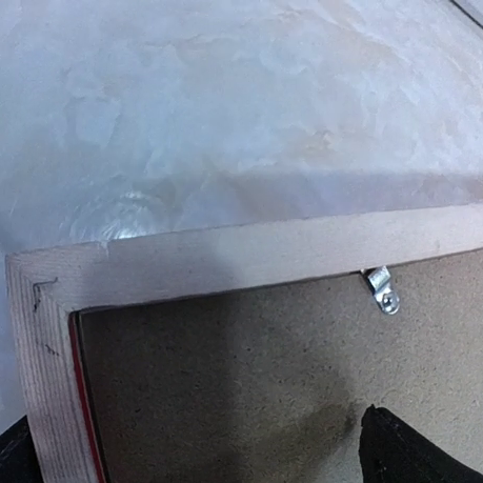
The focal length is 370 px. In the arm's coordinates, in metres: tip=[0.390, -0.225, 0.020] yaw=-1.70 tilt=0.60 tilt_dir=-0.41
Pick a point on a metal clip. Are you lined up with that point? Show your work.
Metal clip: pixel (379, 278)
Spot straight below the gripper: (204, 434)
Error right in the image ≈ 0.054 m
Error up in the image ≈ 0.043 m
Image right, in the arm's axes = (cos(yaw), sin(yaw)) = (cos(-1.70), sin(-1.70)) = (-0.129, -0.992)
Image up, in the arm's axes = (-sin(yaw), cos(yaw)) = (0.992, -0.129)
Move = error right · image right + error up · image up = 0.054 · (-0.129, -0.992) + 0.043 · (0.992, -0.129) = (0.036, -0.059) m
Goal = tip + move = (0.390, -0.225) + (0.036, -0.059) = (0.426, -0.284) m
Distance to move = √(0.036² + (-0.059)²) = 0.069 m
Lined up (within 0.02 m)? 0.069 ≥ 0.02, so no
